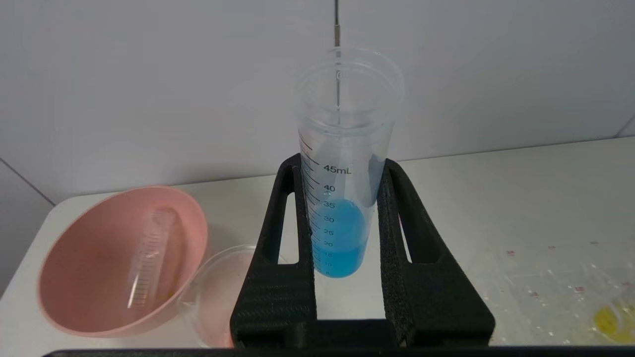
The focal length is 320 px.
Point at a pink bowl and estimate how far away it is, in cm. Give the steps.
Location: (82, 281)
Opposite edges: (63, 233), (182, 289)
Apparent size = √((182 − 63)² + (289 − 233)²) = 132 px
Physical size ≈ 12.7 cm
Distance = focal length × physical size ÷ apparent size = 320 × 12.7 ÷ 132 = 30.8 cm
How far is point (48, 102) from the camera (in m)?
0.325
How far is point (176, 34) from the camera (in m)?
0.287
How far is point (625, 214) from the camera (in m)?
0.366
